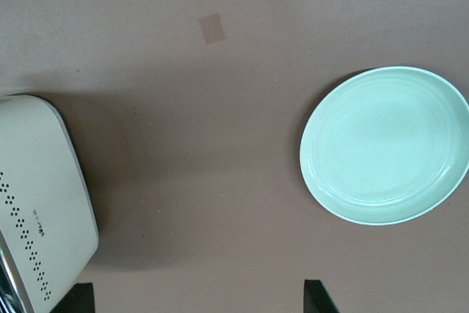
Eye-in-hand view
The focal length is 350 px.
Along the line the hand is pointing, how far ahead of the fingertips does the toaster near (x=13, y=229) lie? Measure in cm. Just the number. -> 17.5
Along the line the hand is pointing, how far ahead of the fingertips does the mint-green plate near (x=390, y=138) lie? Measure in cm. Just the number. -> 26.7
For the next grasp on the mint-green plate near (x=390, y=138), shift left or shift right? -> right
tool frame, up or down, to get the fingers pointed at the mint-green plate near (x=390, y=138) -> up
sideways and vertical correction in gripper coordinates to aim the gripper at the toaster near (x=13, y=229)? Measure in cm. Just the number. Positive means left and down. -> 19.5, 2.5
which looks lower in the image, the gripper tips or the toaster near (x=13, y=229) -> the gripper tips
